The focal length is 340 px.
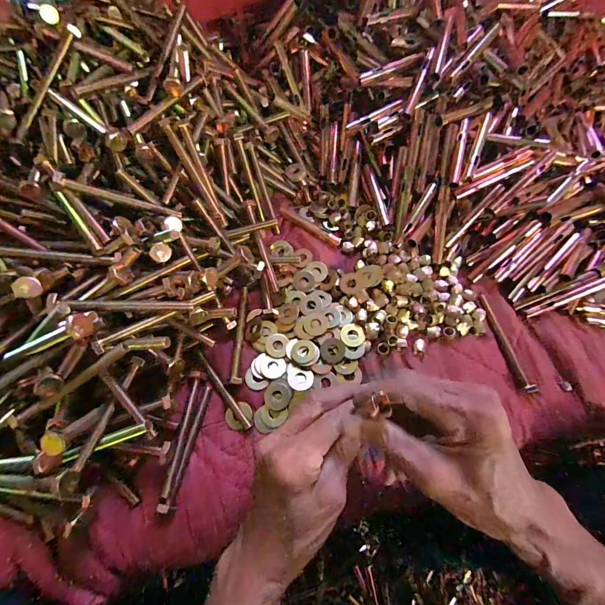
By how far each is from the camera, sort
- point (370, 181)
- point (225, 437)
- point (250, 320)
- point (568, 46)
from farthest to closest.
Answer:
point (568, 46), point (370, 181), point (250, 320), point (225, 437)

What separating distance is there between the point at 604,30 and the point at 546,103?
273mm

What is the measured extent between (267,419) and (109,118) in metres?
0.335

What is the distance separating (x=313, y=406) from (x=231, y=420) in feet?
0.339

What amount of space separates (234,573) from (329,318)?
21.8 cm

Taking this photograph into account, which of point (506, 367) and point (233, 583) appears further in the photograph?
point (506, 367)

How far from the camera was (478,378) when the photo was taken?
0.334m

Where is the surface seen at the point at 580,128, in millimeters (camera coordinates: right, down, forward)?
(357, -223, 442)

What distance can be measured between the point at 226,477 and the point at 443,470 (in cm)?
18.5

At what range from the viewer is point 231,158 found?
14.83 inches

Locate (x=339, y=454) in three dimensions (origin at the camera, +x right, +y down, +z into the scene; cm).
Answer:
(2.7, 11.4, 25.8)

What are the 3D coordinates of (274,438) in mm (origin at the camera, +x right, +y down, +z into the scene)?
(-20, 98, 248)

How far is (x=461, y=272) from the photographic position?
0.383 meters

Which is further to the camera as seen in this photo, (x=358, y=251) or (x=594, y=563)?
(x=358, y=251)

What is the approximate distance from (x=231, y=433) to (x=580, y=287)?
1.254ft

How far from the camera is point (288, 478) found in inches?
8.82

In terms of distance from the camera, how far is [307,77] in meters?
0.404

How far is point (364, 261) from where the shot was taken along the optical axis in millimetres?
386

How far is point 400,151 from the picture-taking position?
38.6cm

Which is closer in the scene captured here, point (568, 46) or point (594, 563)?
point (594, 563)

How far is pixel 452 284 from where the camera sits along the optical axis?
374 mm

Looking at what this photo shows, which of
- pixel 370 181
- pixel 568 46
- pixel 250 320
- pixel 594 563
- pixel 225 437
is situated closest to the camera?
pixel 594 563

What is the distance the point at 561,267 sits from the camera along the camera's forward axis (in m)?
0.357
